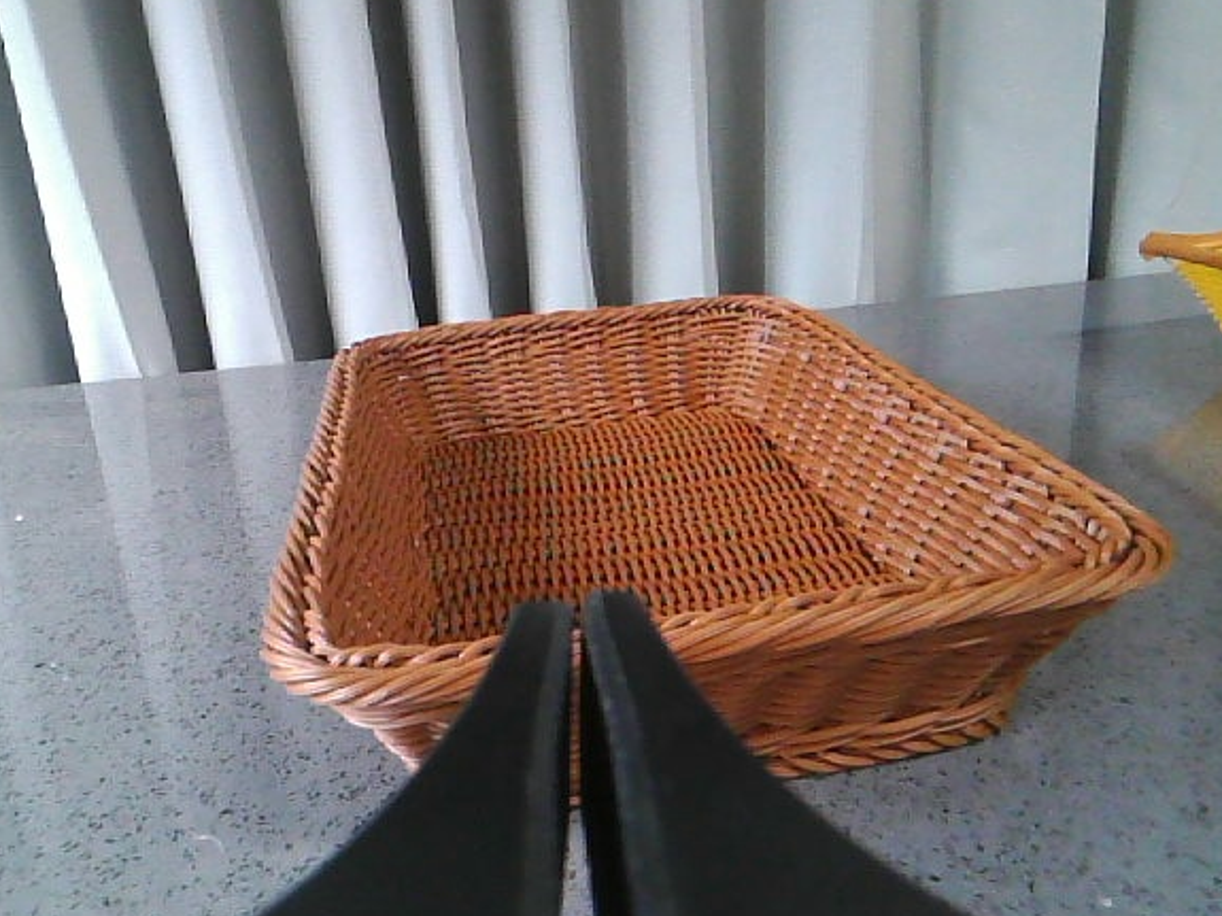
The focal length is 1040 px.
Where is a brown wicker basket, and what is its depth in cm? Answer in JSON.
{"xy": [721, 494], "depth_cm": 45.9}
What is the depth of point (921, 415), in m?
0.397
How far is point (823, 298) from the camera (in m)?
0.800
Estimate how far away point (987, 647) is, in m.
0.277
